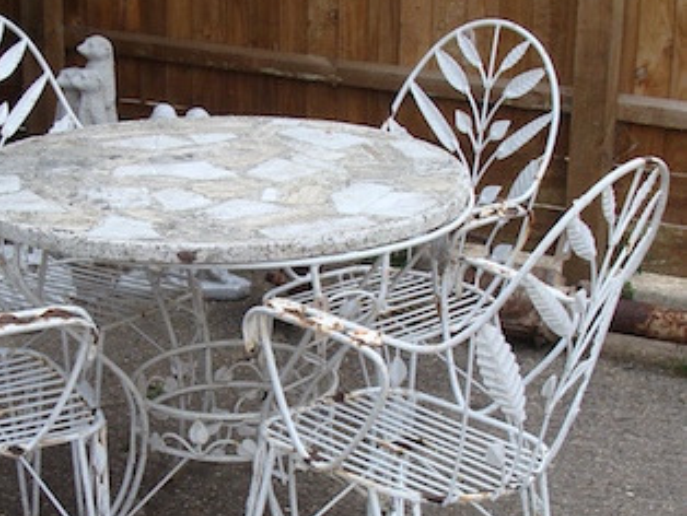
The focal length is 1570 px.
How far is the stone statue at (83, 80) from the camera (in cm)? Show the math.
Endpoints: (89, 36), (94, 124)
Physical span ≈ 30.1 cm
Apparent span = √((94 - 89)² + (124 - 36)²) = 88 px
Depth = focal length · physical span / apparent span = 1570 · 30.1 / 88 = 537.0 cm
